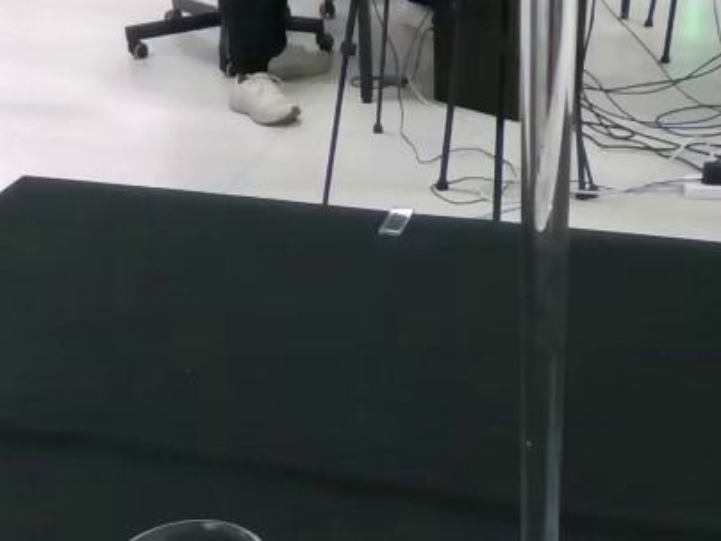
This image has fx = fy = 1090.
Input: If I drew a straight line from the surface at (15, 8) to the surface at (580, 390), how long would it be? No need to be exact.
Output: 391 cm
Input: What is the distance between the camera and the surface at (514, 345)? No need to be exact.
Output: 72 cm
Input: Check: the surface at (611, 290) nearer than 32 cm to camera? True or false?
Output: false
